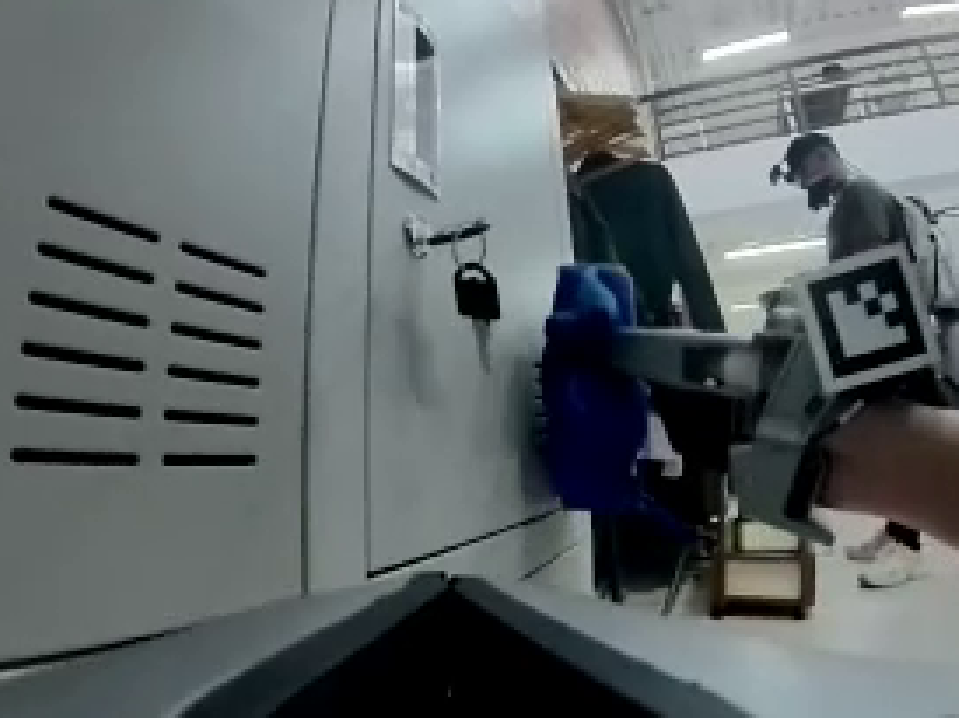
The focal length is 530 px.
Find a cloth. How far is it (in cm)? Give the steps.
Position in the image: (586, 387)
Edge pixels: (593, 267), (593, 509)
Span in the image = 509 - 267 = 242 px
True span ≈ 15.4 cm
Depth = focal length × true span / span in the image = 530 × 15.4 / 242 = 33.7 cm
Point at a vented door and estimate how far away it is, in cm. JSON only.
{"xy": [134, 366], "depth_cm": 11.7}
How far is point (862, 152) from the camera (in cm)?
390.9
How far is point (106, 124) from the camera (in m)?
0.115
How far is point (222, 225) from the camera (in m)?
0.144
